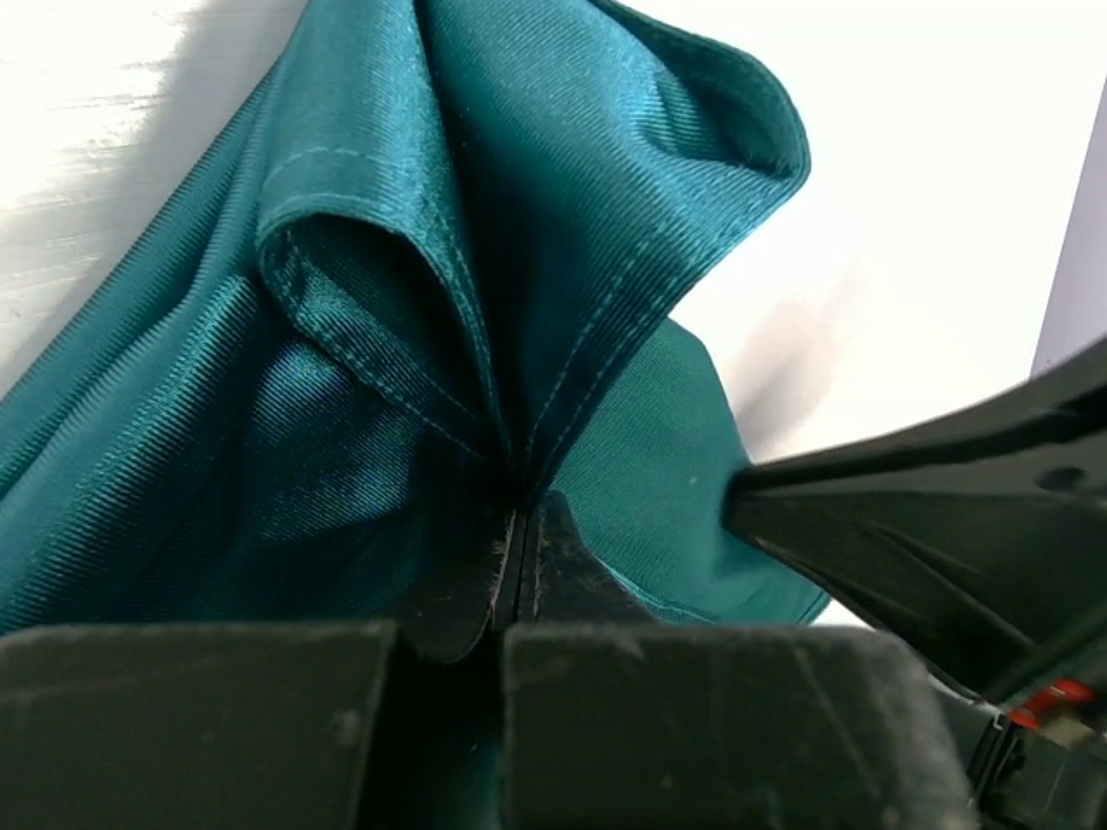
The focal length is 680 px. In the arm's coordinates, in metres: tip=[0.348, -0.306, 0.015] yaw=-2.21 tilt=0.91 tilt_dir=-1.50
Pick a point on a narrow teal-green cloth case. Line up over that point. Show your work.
Narrow teal-green cloth case: pixel (386, 324)
Going straight down, the gripper lands at: (510, 488)
Gap right in the picture ≈ -0.029 m
Gap up in the picture ≈ 0.043 m
Picture right, in the arm's axes = (cos(yaw), sin(yaw)) = (cos(-2.21), sin(-2.21)) = (-0.597, -0.803)
Picture up, in the arm's axes = (-sin(yaw), cos(yaw)) = (0.803, -0.597)
Move = gap right × picture right + gap up × picture up = -0.029 × (-0.597, -0.803) + 0.043 × (0.803, -0.597) = (0.052, -0.002) m
New position = tip + move = (0.348, -0.306) + (0.052, -0.002) = (0.400, -0.308) m
Distance to move = √(0.052² + (-0.002)²) = 0.052 m
Lined up before moving (within 0.02 m)? 0.052 ≥ 0.02, so no
